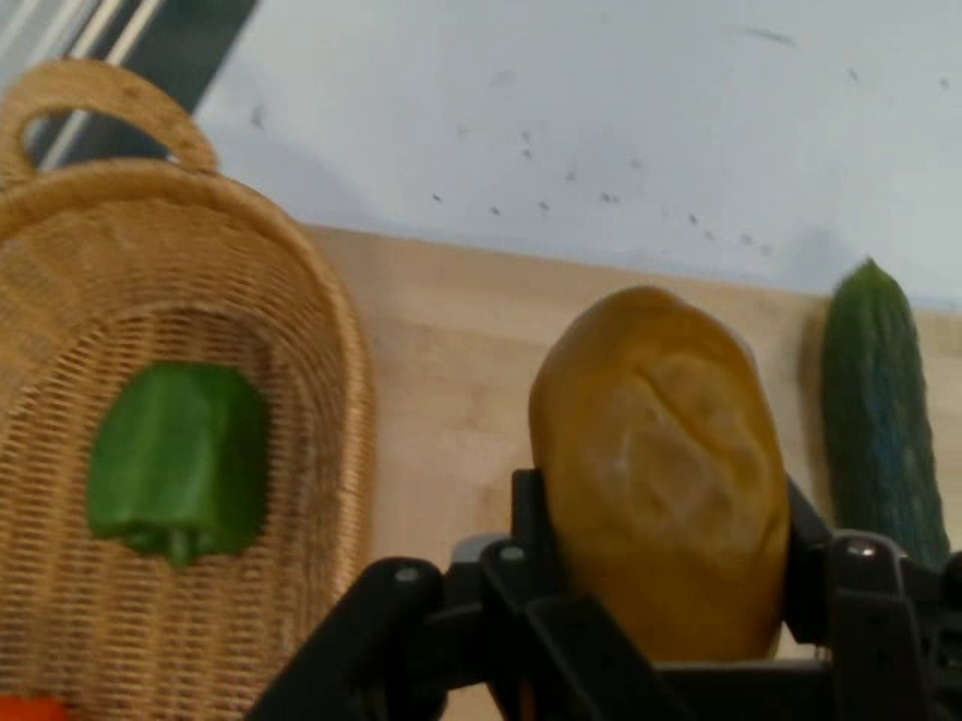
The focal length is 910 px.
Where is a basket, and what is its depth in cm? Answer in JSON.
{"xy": [136, 227], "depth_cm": 45.0}
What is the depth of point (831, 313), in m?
0.386
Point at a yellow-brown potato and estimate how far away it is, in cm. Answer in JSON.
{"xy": [660, 470], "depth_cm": 14.6}
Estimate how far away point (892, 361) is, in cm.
36.9
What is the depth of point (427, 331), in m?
0.453
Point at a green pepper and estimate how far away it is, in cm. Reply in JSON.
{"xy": [179, 464], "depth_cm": 37.5}
